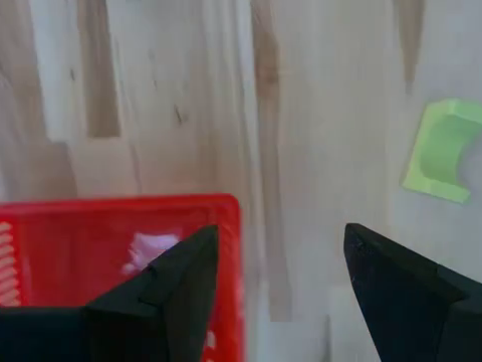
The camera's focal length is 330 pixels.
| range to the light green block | 22.7 centimetres |
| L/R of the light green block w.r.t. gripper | Right |
